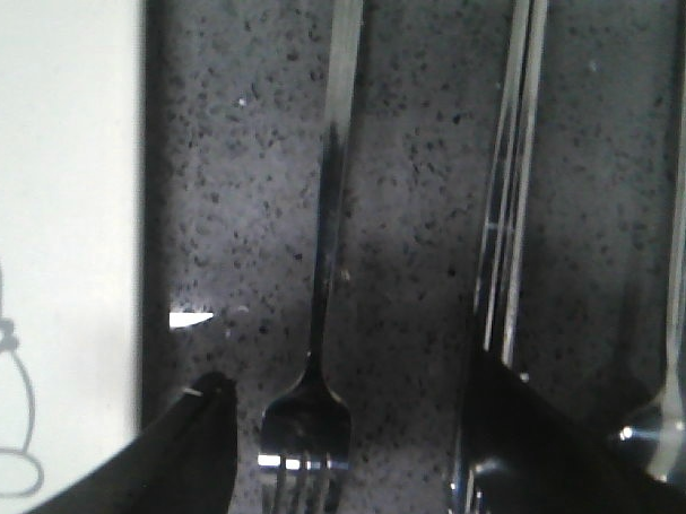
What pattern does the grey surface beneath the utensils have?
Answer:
It is covered in small dark and light speckles.
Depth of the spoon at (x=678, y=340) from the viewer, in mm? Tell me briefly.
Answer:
Somewhere near 160 millimetres.
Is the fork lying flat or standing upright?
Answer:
Lying flat
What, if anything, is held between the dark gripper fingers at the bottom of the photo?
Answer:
Nothing
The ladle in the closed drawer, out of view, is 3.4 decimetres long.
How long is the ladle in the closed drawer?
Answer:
3.4 decimetres
